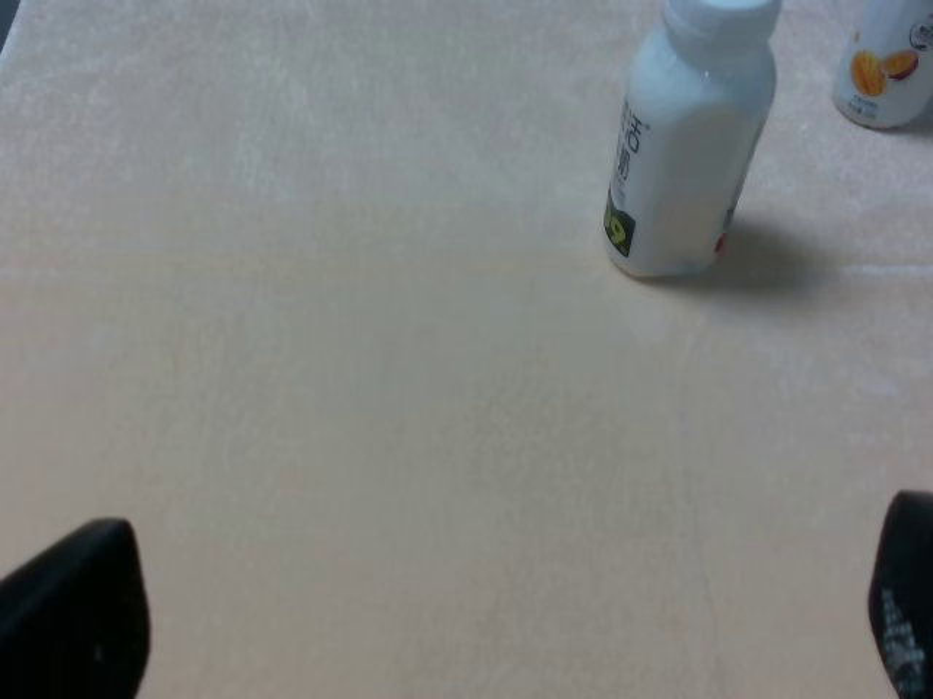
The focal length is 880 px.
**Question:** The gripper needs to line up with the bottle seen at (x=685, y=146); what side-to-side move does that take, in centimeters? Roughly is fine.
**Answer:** 8 right

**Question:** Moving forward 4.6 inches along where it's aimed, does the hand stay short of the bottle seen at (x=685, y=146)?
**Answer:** yep

